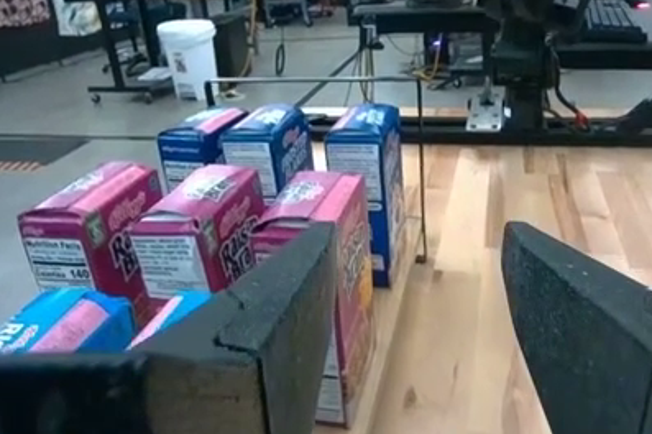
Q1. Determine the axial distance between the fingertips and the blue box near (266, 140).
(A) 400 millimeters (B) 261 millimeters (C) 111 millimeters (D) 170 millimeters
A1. B

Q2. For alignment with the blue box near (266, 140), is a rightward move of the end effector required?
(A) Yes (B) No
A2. B

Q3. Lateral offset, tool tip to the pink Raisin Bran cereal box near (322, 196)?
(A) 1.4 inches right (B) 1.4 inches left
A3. B

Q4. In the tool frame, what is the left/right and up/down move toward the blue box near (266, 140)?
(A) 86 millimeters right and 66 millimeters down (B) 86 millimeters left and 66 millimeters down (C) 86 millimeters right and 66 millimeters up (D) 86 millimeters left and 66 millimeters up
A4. B

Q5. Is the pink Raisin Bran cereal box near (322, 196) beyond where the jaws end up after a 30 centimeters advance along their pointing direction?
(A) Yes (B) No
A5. B

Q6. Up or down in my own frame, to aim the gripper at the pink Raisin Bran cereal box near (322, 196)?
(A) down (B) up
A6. A

